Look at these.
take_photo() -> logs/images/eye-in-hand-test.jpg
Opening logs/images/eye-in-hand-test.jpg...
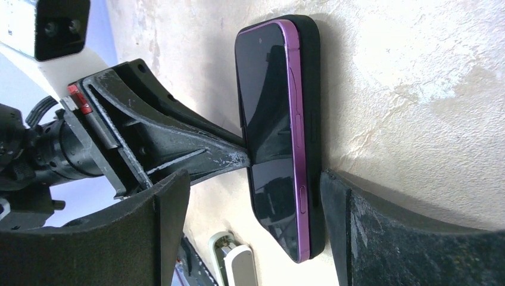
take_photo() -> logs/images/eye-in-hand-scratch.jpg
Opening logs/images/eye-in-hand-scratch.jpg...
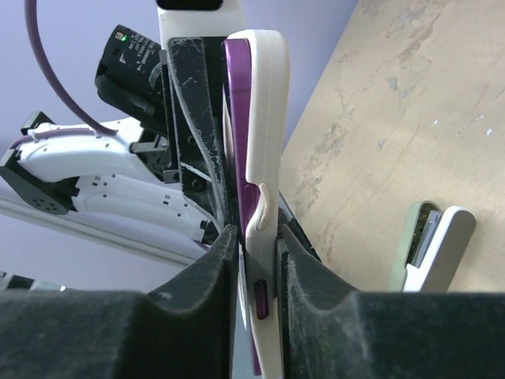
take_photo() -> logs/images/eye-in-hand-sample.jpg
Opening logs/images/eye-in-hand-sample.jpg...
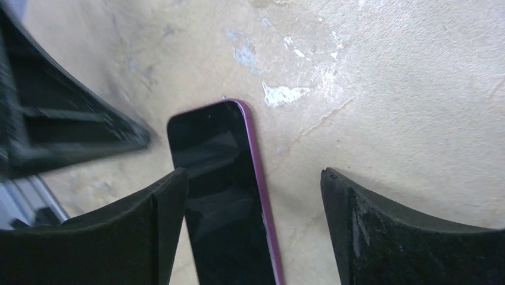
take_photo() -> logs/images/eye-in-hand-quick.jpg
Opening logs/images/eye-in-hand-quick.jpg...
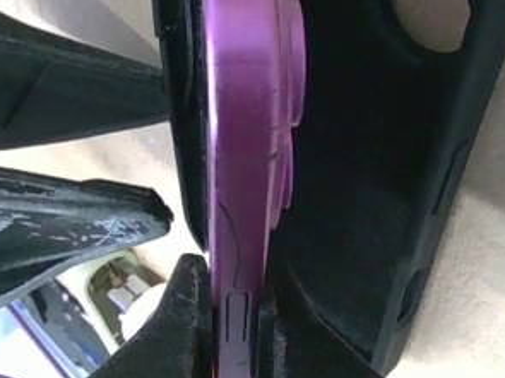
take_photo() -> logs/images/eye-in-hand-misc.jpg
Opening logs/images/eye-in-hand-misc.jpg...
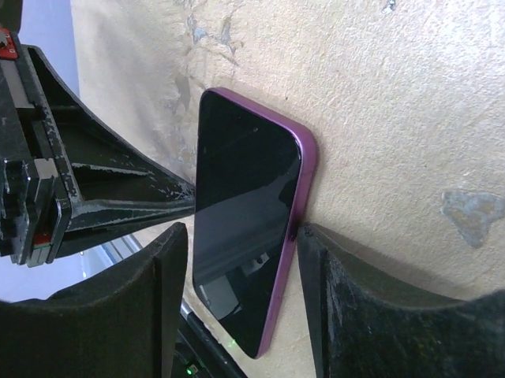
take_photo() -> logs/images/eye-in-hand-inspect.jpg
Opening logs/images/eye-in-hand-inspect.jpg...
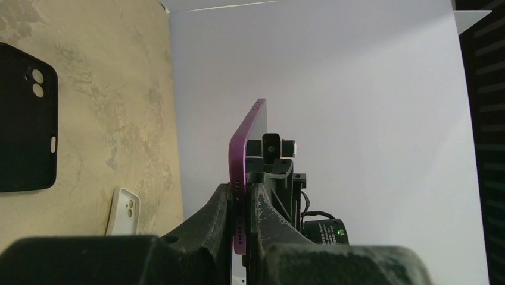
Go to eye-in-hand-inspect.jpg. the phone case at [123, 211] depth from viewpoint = 0.46 m
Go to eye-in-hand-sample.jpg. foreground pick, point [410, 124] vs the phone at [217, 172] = point [410, 124]
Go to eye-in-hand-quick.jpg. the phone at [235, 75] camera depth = 0.08 m
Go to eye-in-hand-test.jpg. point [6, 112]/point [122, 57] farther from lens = point [122, 57]
